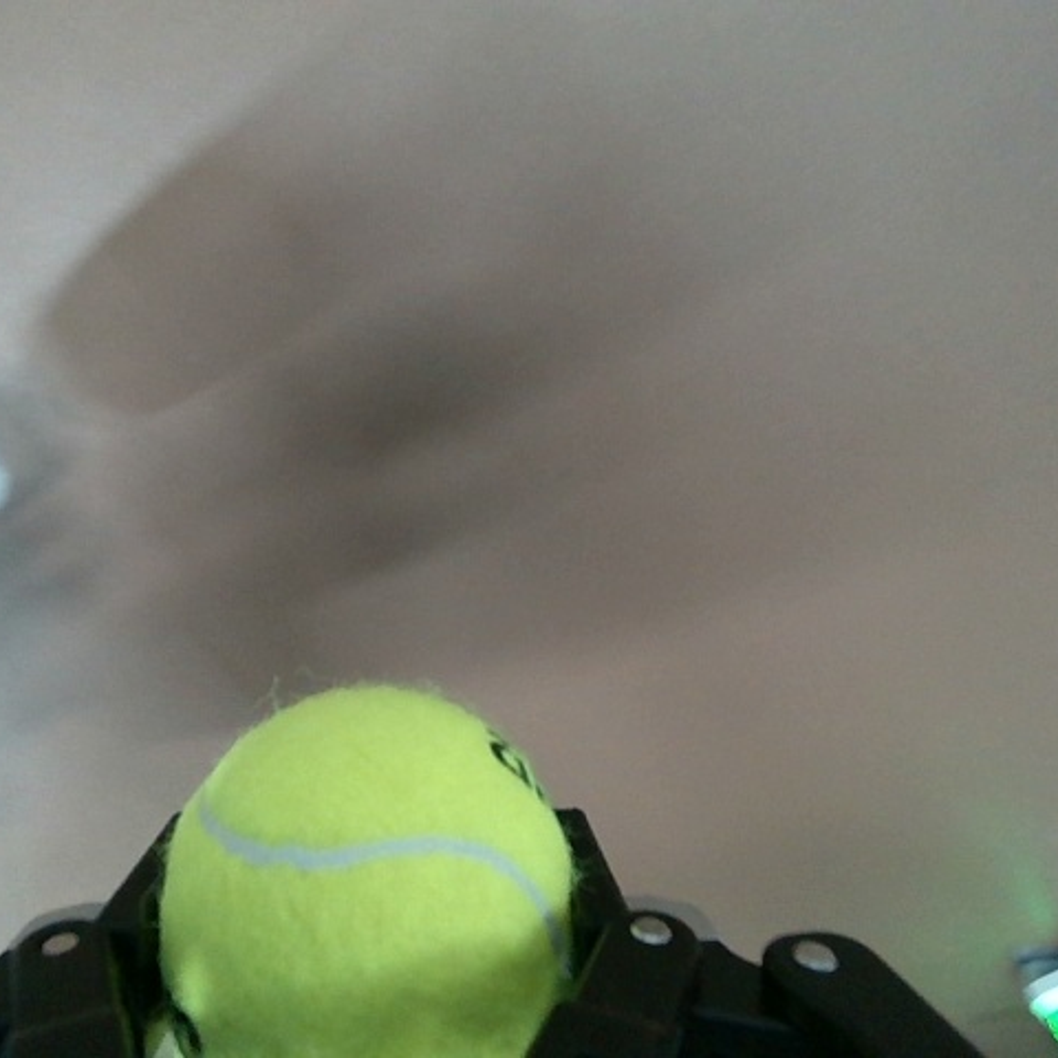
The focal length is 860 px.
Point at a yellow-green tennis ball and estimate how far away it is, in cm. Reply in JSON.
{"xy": [369, 887], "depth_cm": 10.4}
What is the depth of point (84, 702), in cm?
58.5
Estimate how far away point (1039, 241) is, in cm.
30.7
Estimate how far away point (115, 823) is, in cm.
66.1
